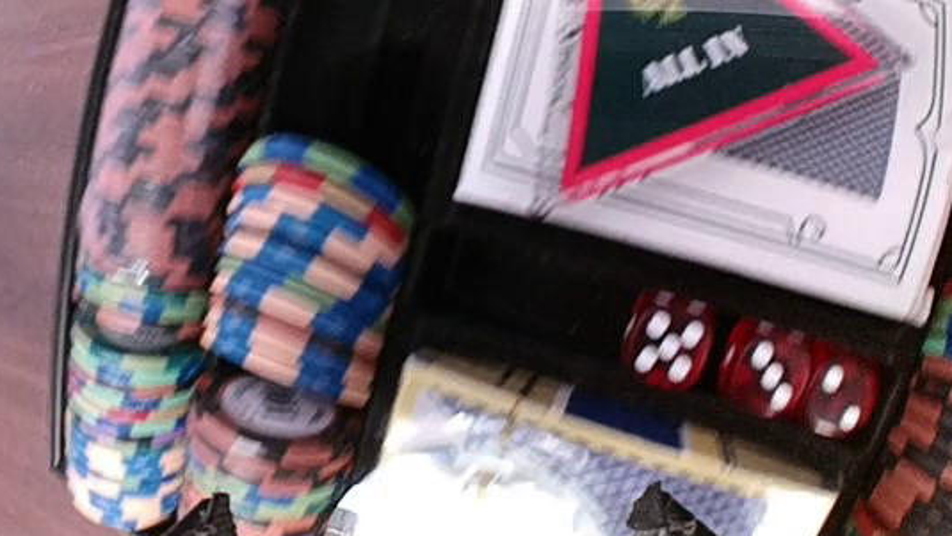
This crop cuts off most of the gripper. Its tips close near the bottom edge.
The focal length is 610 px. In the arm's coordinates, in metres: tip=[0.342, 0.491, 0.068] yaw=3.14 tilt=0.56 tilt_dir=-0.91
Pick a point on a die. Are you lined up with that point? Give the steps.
Die: pixel (840, 401)
Where the gripper would land: (465, 494)
Error right in the picture ~ 0.072 m
Error up in the picture ~ 0.015 m
Picture right, in the arm's axes = (cos(yaw), sin(yaw)) = (cos(3.14), sin(3.14)) = (-1.000, 0.002)
Picture up, in the arm's axes = (-sin(yaw), cos(yaw)) = (-0.002, -1.000)
Move = error right * picture right + error up * picture up = 0.072 * (-1.000, 0.002) + 0.015 * (-0.002, -1.000) = (-0.072, -0.015) m
Target = tip + move = (0.342, 0.491) + (-0.072, -0.015) = (0.270, 0.476) m
Distance to move = sqrt((-0.072)**2 + (-0.015)**2) = 0.074 m
Lined up (within 0.02 m)? 0.074 >= 0.02, so no
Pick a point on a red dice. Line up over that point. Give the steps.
Red dice: pixel (668, 346)
Where the gripper would land: (465, 494)
Error right in the picture ~ 0.036 m
Error up in the picture ~ 0.028 m
Picture right, in the arm's axes = (cos(yaw), sin(yaw)) = (cos(3.14), sin(3.14)) = (-1.000, 0.002)
Picture up, in the arm's axes = (-sin(yaw), cos(yaw)) = (-0.002, -1.000)
Move = error right * picture right + error up * picture up = 0.036 * (-1.000, 0.002) + 0.028 * (-0.002, -1.000) = (-0.036, -0.028) m
Target = tip + move = (0.342, 0.491) + (-0.036, -0.028) = (0.306, 0.463) m
Distance to move = sqrt((-0.036)**2 + (-0.028)**2) = 0.046 m
Lined up already (within 0.02 m)? 0.046 >= 0.02, so no
